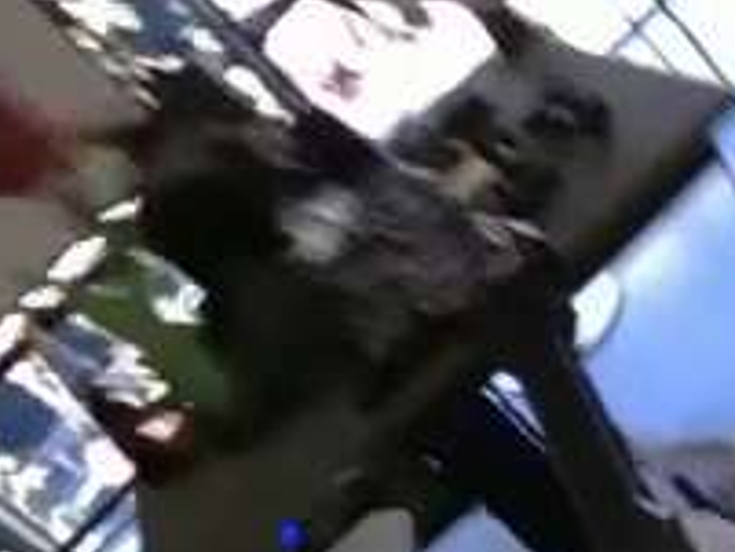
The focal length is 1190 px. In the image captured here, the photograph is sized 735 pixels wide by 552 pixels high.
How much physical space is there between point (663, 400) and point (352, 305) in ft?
6.791

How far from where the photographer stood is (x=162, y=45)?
3458 millimetres

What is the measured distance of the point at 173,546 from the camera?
1.344 m

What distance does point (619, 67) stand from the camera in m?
1.202

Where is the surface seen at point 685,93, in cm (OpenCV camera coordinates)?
(28.9, -16.4, 106.8)

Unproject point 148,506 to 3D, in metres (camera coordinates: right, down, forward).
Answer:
(-0.271, 0.289, 1.486)

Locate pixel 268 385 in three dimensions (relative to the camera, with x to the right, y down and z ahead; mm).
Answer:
(-36, 42, 449)

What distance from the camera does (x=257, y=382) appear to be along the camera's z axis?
450 millimetres

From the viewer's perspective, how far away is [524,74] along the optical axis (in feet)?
4.461

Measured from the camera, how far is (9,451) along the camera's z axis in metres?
3.356

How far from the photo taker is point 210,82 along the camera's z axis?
529 mm

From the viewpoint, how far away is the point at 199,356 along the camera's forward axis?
46.9cm

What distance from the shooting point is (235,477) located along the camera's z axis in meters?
1.348
